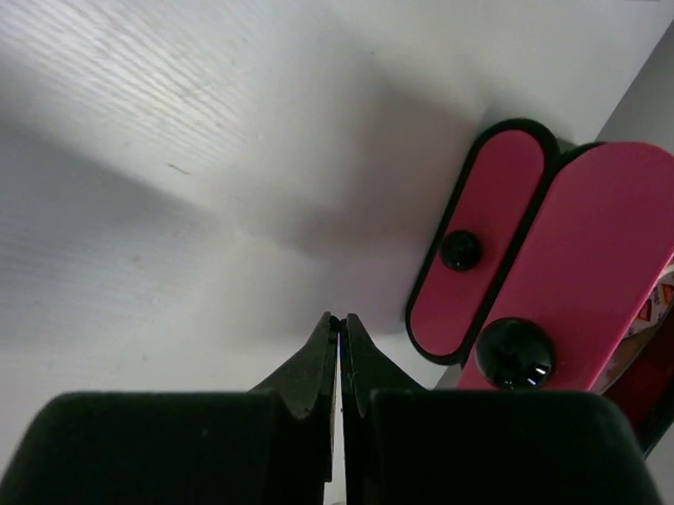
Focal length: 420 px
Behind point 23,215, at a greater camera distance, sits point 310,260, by 10.6 cm.
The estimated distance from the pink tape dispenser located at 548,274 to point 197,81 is 18.4 cm.
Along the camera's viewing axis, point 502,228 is 27.6 cm out.
